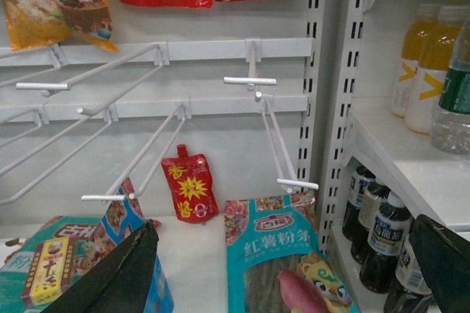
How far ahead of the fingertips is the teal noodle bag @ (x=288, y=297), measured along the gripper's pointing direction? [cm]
21.8 cm
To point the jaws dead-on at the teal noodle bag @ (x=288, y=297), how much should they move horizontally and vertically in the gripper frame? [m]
right: 0.043 m / down: 0.329 m
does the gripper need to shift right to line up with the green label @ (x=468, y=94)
yep
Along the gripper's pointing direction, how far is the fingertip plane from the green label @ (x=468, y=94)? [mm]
308 mm
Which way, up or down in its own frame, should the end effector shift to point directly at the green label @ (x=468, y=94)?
down
